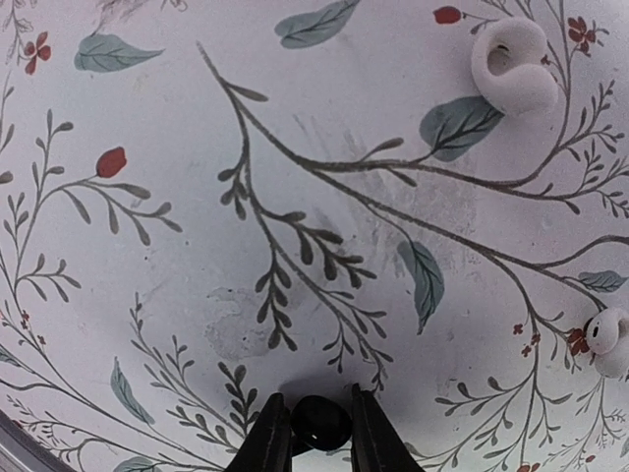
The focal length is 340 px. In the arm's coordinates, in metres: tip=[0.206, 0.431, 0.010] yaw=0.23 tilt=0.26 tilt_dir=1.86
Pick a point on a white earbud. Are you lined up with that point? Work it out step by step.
White earbud: at (512, 79)
Going straight down, the gripper lands at: (320, 405)
Gap right in the picture ≈ 0.049 m
Gap up in the picture ≈ 0.091 m
Picture right, in the arm's axes = (cos(yaw), sin(yaw)) = (cos(0.23), sin(0.23)) = (0.974, 0.228)
Picture up, in the arm's axes = (-sin(yaw), cos(yaw)) = (-0.228, 0.974)
Move = gap right * picture right + gap up * picture up = 0.049 * (0.974, 0.228) + 0.091 * (-0.228, 0.974) = (0.027, 0.100) m
New position = tip + move = (0.206, 0.431) + (0.027, 0.100) = (0.233, 0.531) m
Distance to move = sqrt(0.027^2 + 0.100^2) = 0.104 m
Lined up (within 0.02 m)? 0.104 >= 0.02, so no
